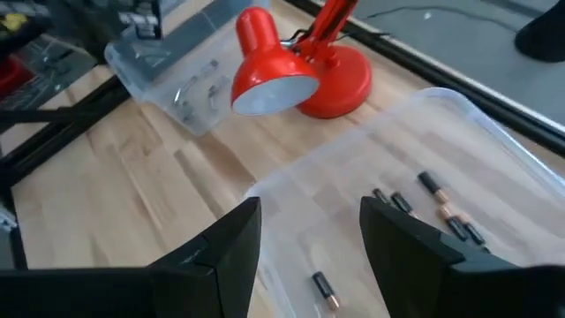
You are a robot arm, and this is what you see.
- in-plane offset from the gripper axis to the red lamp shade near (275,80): Left 2.5 cm; up 2.3 cm.
